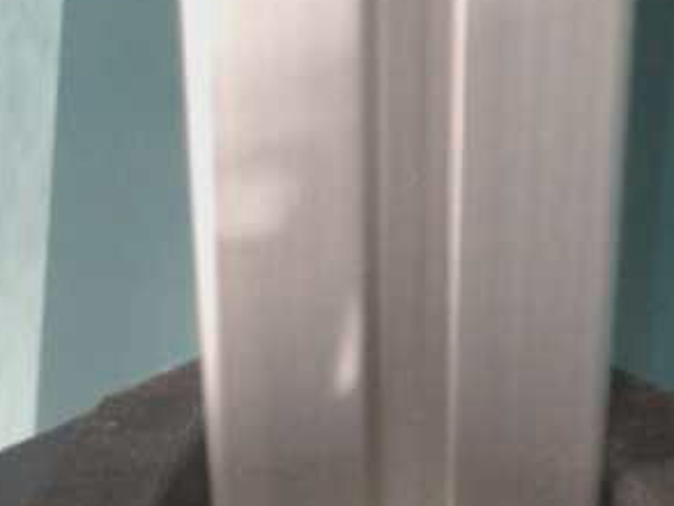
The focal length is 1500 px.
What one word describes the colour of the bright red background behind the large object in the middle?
Teal
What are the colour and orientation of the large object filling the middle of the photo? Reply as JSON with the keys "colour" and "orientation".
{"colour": "silver", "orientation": "vertical"}
Report the depth value at the spot at x=171, y=169.
19 centimeters.
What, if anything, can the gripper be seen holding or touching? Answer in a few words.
Nothing visible; no gripper in view
In this picture, how far from the camera is the spot located at x=10, y=125?
19 centimeters.
